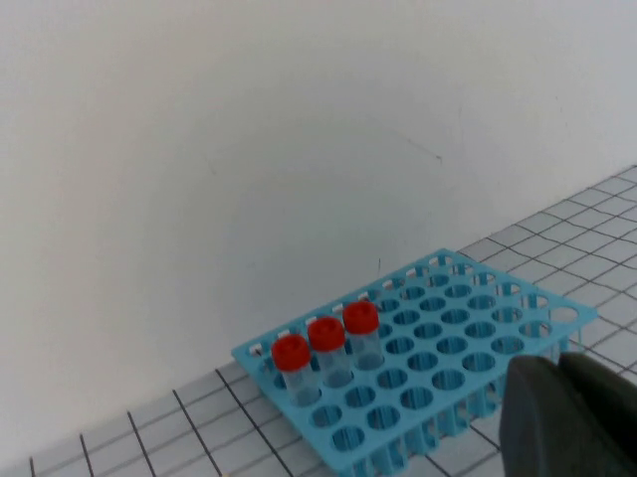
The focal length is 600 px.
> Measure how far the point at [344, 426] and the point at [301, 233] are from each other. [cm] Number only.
25.6
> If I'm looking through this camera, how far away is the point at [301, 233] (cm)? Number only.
67.7
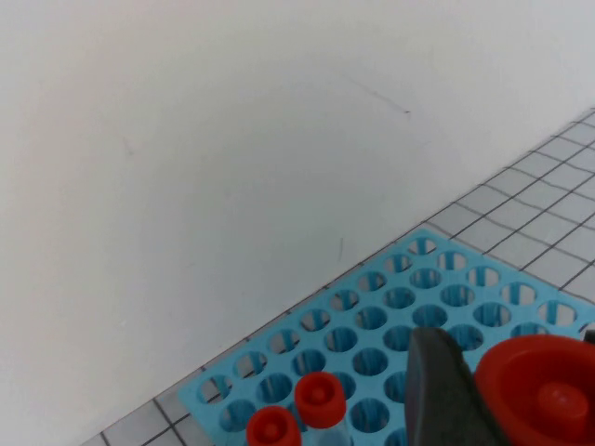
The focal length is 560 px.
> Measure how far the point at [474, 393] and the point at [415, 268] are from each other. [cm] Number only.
43.9
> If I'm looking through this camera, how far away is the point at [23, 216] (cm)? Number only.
39.0
